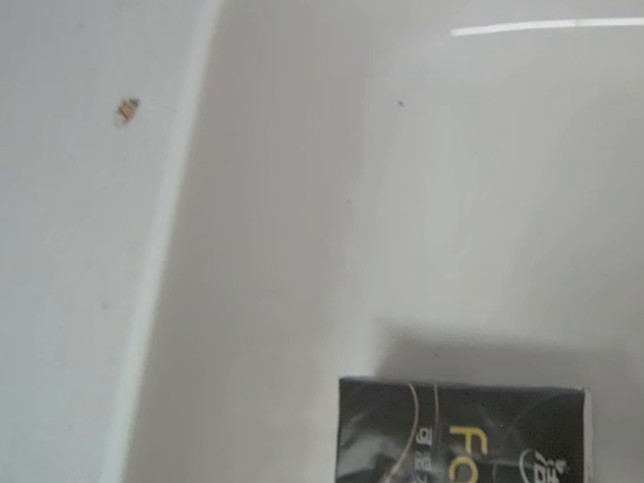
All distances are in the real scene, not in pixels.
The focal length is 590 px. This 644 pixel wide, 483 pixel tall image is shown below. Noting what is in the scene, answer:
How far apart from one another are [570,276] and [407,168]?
0.179ft

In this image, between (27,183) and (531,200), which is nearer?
(531,200)

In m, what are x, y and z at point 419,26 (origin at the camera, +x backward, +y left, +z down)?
(-0.173, -0.031, -0.061)

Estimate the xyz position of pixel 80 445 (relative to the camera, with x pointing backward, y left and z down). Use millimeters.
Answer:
(-223, 79, 64)

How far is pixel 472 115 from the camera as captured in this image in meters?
0.163

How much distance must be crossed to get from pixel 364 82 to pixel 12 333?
6.32 inches

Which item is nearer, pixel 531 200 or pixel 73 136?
pixel 531 200

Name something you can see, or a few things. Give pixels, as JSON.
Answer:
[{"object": "white box", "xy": [216, 21]}]

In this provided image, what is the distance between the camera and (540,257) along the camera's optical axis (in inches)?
5.96

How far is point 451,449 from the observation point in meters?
0.138

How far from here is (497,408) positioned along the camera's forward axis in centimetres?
13.5

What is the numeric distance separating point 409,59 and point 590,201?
6.7 centimetres

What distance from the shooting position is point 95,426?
0.221 meters

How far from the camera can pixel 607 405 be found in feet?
0.465

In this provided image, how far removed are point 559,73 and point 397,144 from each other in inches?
1.98

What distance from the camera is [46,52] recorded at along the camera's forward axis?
0.845ft

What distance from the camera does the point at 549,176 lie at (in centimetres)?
15.1
